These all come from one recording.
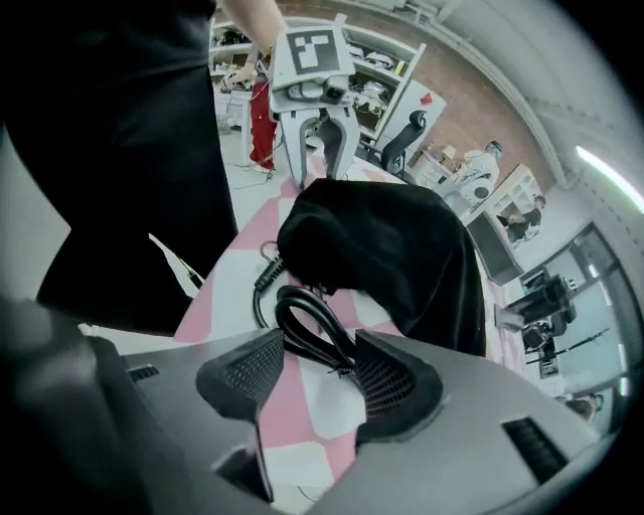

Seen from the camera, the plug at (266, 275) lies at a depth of 5.5 inches.
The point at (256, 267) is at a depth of 5.7 inches.
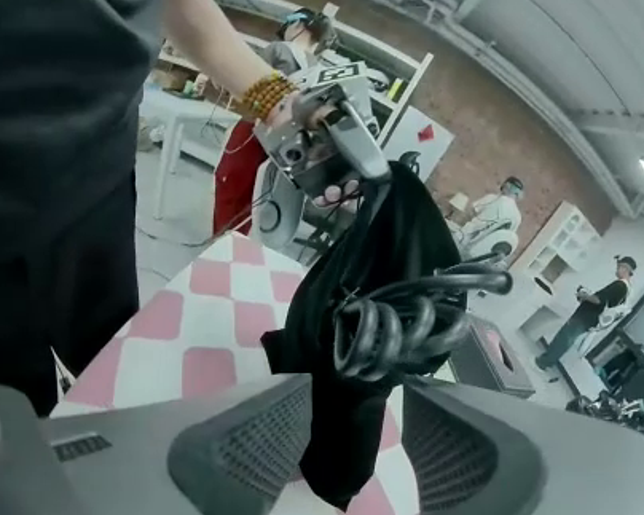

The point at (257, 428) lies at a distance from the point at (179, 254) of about 67.7 inches.
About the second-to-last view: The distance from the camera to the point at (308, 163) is 11.4 inches.
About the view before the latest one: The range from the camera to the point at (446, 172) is 73.1 inches.
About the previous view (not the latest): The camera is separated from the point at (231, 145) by 69.0 inches.
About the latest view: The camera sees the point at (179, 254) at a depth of 59.9 inches.
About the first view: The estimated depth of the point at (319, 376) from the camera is 4.3 inches.
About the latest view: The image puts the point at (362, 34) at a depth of 68.6 inches.
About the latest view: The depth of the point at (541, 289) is 94.8 inches.
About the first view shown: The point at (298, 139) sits 6.4 inches from the camera.
